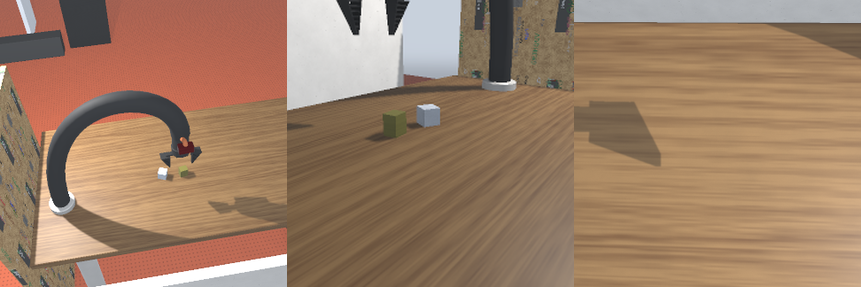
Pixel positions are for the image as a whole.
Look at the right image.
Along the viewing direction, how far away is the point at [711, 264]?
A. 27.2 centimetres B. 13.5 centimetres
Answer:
A.
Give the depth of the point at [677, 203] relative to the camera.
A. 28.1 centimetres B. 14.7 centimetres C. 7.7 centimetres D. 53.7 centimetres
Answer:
A.
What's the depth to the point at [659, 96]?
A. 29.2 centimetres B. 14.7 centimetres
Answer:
A.
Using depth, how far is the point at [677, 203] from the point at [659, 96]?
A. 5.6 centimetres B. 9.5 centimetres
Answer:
B.
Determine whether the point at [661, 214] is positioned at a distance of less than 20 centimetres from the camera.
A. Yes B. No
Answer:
B.
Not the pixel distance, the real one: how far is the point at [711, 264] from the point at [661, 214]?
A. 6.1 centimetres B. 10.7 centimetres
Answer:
A.
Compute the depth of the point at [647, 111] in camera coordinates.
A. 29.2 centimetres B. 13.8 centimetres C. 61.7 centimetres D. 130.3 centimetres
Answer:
A.
